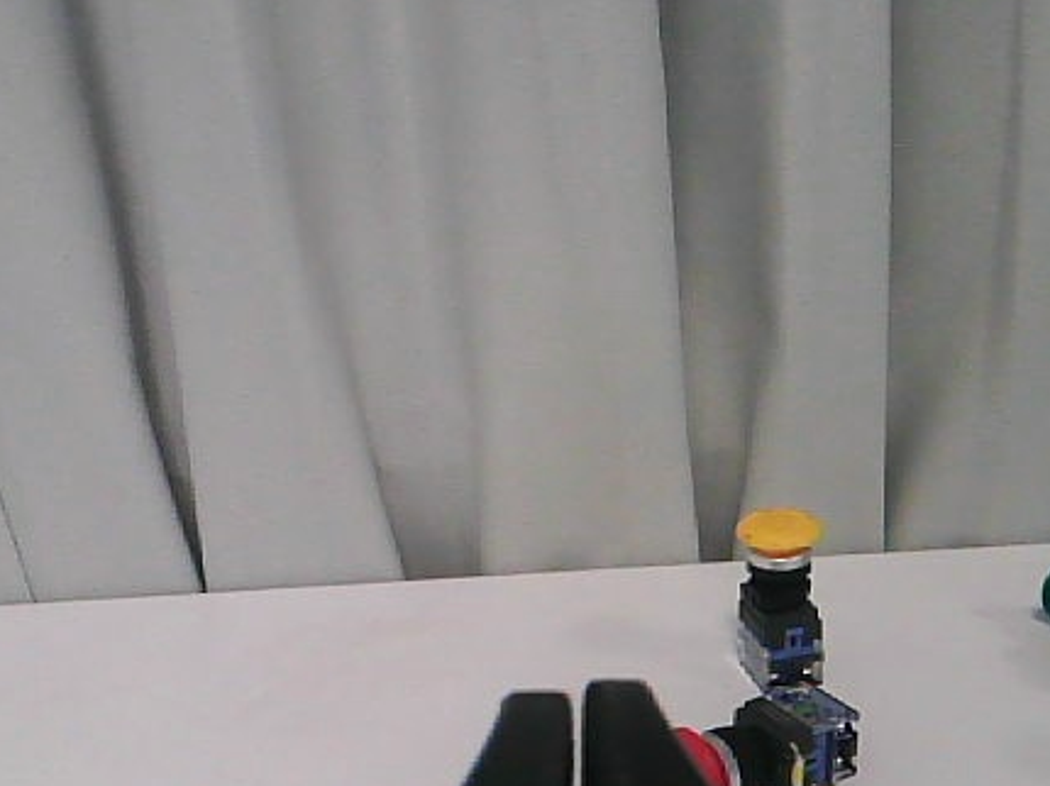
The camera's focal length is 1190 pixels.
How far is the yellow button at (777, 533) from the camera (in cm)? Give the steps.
Physical size ≈ 3.6 cm
Opposite edges: (738, 533), (821, 533)
Size in pixels = 821 - 738 = 83 px
Distance = focal length × physical size / size in pixels = 1190 × 3.6 / 83 = 51.6 cm
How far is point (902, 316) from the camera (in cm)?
64.8
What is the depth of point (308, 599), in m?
0.665
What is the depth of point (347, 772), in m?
0.510
